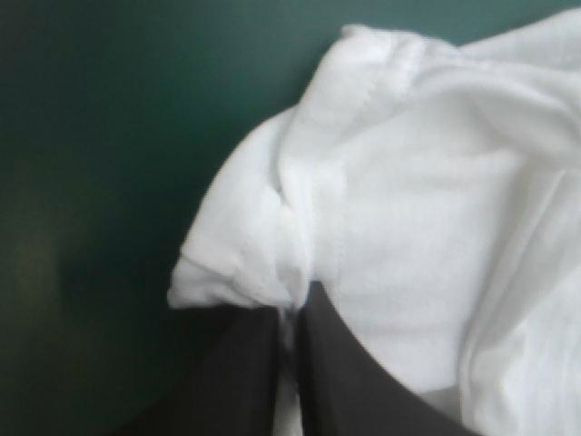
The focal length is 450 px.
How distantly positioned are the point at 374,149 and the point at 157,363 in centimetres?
7.9

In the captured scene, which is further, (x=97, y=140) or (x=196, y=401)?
(x=97, y=140)

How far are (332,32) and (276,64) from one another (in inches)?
0.60

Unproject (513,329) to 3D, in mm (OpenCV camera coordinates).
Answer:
(60, 36, 121)

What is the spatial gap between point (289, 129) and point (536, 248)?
0.233ft

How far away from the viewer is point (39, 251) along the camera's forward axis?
0.11 metres

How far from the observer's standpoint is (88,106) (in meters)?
0.10

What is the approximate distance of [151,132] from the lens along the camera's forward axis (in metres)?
0.11

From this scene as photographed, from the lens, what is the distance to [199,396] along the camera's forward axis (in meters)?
0.07

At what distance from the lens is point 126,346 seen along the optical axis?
117 mm

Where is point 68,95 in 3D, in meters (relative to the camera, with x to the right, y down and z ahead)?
(-0.050, -0.023, 0.103)

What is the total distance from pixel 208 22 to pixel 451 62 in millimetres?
56

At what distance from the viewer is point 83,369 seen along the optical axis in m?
0.12

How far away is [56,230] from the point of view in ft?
0.36

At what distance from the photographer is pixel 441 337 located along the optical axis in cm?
12.0

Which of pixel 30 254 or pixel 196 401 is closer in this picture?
pixel 196 401

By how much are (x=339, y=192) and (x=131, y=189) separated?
0.05 meters

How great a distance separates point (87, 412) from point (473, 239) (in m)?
0.11

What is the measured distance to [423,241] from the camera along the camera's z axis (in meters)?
0.11

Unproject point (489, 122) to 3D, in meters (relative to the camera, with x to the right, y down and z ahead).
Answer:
(0.048, -0.018, 0.108)

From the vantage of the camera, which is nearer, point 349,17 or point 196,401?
point 196,401
